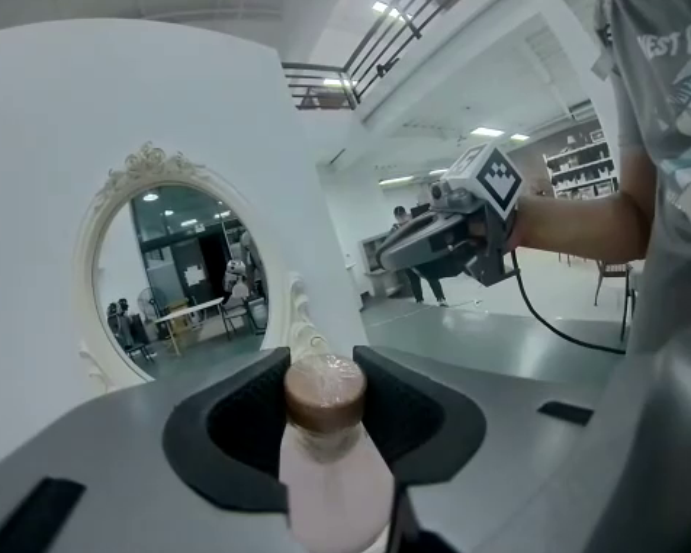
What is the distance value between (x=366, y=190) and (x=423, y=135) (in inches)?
54.18

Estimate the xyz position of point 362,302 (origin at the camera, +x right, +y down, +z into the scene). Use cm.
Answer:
(30.7, 48.4, 407.5)

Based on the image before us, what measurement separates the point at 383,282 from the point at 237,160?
3597 mm

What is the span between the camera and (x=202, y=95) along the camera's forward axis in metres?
0.424

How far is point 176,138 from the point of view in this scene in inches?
15.97

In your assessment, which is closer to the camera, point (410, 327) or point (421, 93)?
point (421, 93)

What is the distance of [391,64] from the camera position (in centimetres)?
198.0

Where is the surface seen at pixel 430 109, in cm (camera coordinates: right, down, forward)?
(119.6, -217.3, 234.4)

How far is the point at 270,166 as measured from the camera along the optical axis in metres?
0.554

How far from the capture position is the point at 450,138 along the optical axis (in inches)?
129.94

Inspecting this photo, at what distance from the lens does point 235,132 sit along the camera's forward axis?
0.490 m

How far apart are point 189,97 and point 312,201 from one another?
49.3cm

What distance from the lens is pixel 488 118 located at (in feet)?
9.659

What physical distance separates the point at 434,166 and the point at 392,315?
3.355m

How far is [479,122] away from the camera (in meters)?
3.061

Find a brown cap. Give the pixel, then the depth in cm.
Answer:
(325, 395), 9.0 cm

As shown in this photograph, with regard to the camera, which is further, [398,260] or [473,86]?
[473,86]
